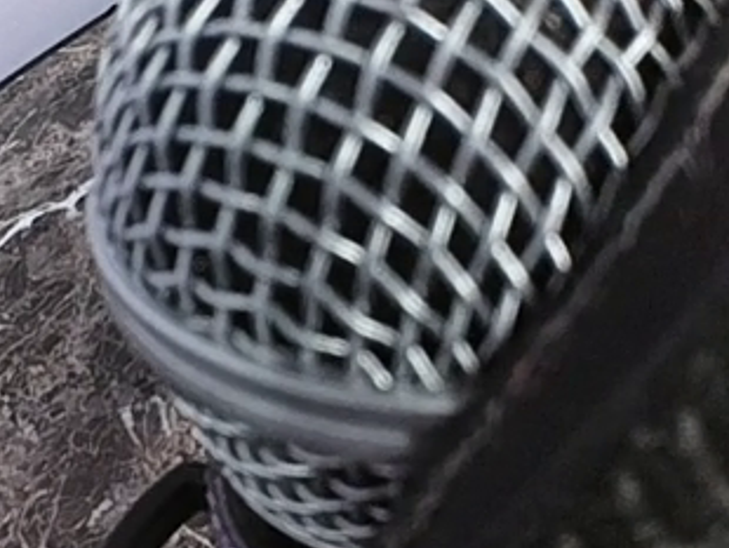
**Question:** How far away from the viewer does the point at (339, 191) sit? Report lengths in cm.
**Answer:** About 3.6 cm

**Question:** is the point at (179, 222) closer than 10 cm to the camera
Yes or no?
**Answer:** Yes

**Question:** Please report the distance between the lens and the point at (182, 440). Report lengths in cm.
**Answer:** About 36.4 cm

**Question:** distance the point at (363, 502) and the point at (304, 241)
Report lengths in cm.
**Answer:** About 1.8 cm

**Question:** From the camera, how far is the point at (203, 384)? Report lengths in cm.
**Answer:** About 4.2 cm

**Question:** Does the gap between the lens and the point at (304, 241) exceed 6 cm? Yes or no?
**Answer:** No

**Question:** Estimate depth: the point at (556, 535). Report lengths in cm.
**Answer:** About 3.4 cm

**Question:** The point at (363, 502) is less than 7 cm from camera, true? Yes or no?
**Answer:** Yes

